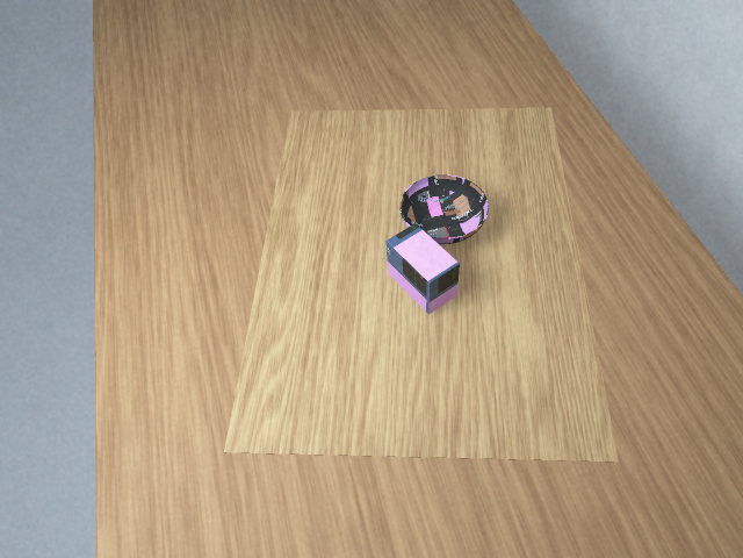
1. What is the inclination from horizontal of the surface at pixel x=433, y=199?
41 degrees
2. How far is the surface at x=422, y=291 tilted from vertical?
0 degrees
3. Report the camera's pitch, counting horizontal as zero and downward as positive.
52 degrees
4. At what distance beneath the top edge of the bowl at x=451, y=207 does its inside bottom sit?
3.1 cm
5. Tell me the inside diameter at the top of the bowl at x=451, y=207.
9.7 cm
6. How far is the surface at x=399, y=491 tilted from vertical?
90 degrees
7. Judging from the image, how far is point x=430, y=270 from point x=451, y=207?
14.5 cm
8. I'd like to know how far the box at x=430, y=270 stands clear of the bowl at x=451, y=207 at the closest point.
0.5 cm
